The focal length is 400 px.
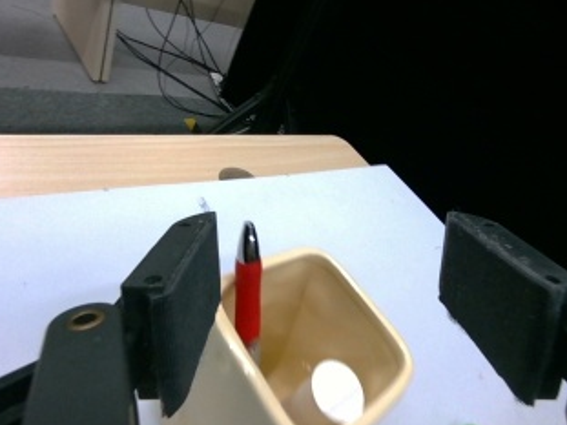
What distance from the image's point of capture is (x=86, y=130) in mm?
1420

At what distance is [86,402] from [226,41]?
2343 mm

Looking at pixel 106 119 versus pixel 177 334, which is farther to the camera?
pixel 106 119

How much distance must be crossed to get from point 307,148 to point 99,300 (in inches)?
14.58

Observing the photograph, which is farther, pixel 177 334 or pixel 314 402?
pixel 314 402

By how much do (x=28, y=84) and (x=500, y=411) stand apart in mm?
1707

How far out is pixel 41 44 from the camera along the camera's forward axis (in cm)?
166.2

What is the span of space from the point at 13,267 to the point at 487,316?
0.904 feet

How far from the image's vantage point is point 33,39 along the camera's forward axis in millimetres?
1669

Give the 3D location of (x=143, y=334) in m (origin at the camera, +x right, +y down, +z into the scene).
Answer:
(-0.025, 0.022, 0.071)

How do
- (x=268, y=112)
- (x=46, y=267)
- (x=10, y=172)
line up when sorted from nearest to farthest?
(x=46, y=267) → (x=10, y=172) → (x=268, y=112)

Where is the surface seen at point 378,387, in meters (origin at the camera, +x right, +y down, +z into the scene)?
(0.046, 0.085, 0.191)

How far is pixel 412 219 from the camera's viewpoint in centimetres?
50.8

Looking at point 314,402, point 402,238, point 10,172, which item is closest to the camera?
point 314,402

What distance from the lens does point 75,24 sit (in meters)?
1.65

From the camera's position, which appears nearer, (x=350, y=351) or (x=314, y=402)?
(x=314, y=402)

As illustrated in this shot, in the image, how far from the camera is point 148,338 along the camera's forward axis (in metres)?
0.07

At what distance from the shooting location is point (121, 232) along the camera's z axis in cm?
30.8

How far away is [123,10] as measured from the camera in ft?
6.51

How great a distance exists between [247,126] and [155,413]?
144.7cm

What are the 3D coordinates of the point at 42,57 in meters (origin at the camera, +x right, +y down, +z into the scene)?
(-0.959, -0.620, 1.607)

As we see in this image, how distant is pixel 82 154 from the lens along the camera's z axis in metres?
0.38

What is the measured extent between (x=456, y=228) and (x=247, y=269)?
89mm
